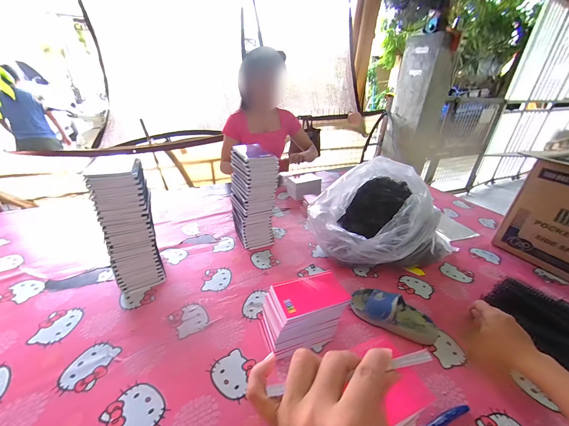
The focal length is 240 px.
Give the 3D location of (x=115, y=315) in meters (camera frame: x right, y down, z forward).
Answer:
(-0.367, 0.222, 0.526)

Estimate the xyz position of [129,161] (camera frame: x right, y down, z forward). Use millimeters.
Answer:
(-941, -315, 1477)

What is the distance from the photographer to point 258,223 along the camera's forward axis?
2.361 ft

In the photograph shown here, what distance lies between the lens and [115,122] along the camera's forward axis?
1.441m

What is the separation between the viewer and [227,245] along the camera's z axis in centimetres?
75.6

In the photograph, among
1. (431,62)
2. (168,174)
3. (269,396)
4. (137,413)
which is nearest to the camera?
(269,396)

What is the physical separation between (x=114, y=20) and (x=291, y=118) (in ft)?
3.468

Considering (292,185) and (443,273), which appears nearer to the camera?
(443,273)

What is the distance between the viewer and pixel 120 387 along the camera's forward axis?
0.406 m

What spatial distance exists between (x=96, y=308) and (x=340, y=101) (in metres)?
2.231

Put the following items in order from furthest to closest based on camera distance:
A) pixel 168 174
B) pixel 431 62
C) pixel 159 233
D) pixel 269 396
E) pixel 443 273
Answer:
pixel 431 62 → pixel 168 174 → pixel 159 233 → pixel 443 273 → pixel 269 396

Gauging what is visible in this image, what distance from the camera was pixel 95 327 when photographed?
1.634 ft

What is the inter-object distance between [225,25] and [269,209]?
4.879ft

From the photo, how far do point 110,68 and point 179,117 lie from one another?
1.327ft

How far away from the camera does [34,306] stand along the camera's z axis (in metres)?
0.536

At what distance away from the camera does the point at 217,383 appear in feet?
1.367

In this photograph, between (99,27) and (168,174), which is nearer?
(99,27)

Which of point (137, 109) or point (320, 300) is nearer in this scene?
point (320, 300)

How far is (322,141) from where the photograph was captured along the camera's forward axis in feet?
7.245

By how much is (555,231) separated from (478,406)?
0.555 metres

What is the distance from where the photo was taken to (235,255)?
0.718 metres

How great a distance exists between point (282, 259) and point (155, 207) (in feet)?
1.831

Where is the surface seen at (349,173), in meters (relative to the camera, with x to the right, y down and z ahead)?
(0.198, -0.121, 0.738)
